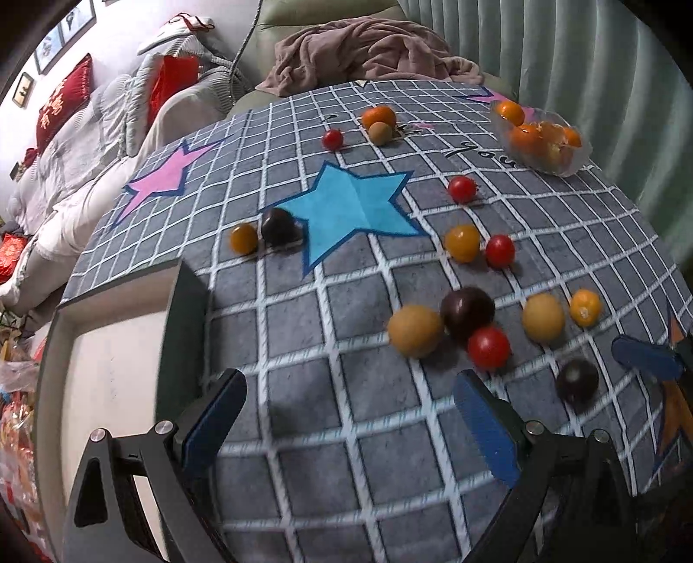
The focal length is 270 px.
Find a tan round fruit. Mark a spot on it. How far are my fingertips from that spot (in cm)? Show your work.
Where the fingertips would meet: at (347, 364), depth ~ 13.1 cm
Tan round fruit: at (415, 329), depth ~ 11.7 cm
Ahead = object depth - fingertip depth = 11.7 - 13.1 = -1.4 cm
Right of the fingertips ~ 3.0 cm
Down from the fingertips ~ -1.9 cm
Distance = sqrt(ahead**2 + right**2 + down**2) = sqrt((-1.4)**2 + 3.0**2 + (-1.9)**2) = 3.8 cm
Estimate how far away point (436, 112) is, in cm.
29.6
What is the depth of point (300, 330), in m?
0.145
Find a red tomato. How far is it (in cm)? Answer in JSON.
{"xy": [487, 347], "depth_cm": 11.0}
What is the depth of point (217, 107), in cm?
63.5
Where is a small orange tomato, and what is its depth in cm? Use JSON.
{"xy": [509, 110], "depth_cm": 19.7}
